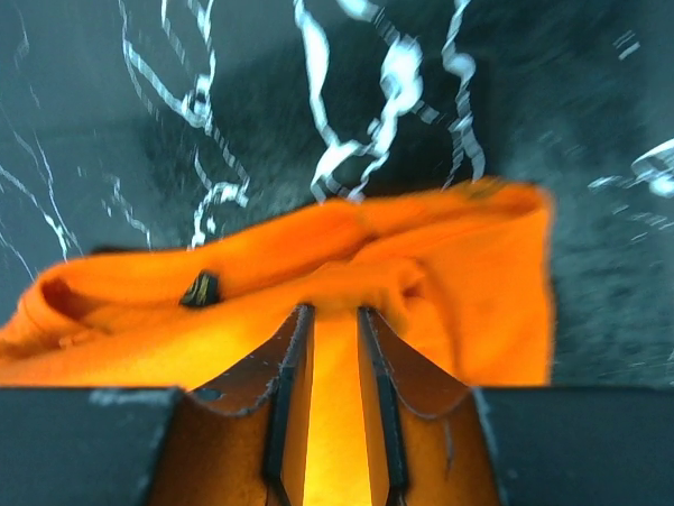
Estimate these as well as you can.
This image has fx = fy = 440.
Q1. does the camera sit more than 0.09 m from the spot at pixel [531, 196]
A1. yes

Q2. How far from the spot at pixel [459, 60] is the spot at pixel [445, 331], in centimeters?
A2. around 8.9 cm

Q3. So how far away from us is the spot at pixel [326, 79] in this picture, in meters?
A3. around 0.144 m

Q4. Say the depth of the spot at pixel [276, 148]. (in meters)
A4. around 0.156 m

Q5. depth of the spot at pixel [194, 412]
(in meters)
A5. around 0.040 m

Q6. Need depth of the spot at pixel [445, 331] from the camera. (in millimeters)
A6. around 154 mm

